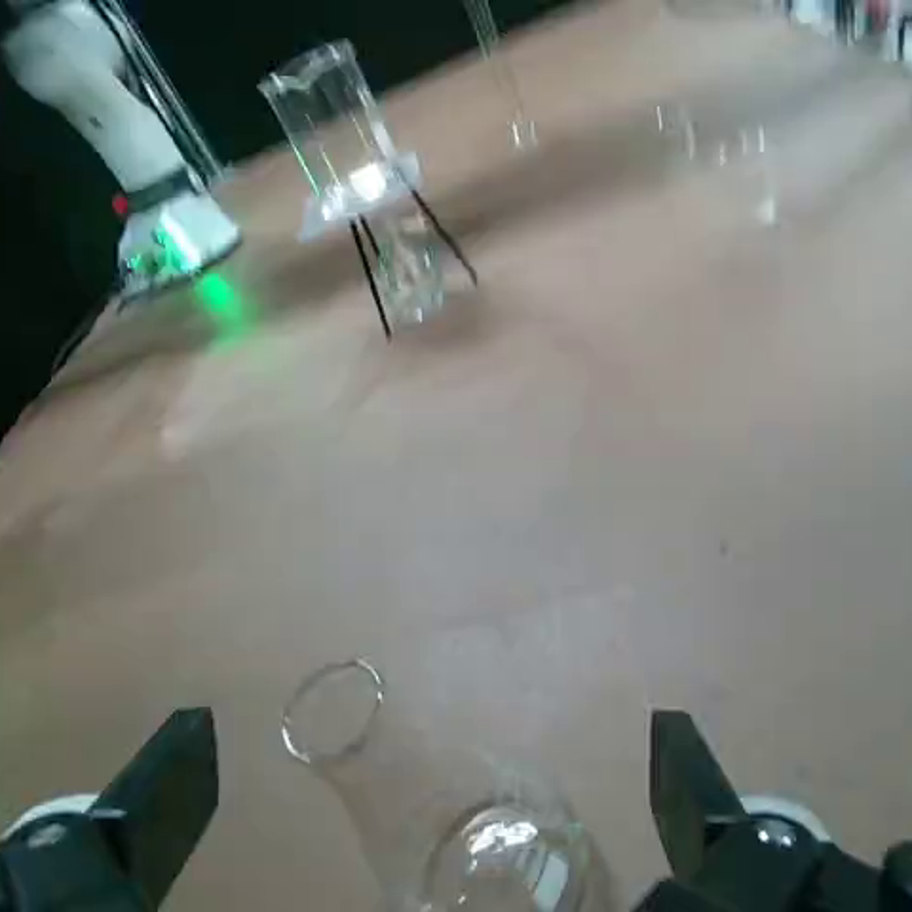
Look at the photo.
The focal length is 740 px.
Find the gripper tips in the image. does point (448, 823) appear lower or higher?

Point (448, 823) is lower in the image.

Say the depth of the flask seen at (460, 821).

Depth: 13.5 in.

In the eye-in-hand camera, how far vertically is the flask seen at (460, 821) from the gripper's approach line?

That's 5.4 in down, gripper frame.

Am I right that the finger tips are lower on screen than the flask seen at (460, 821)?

No.

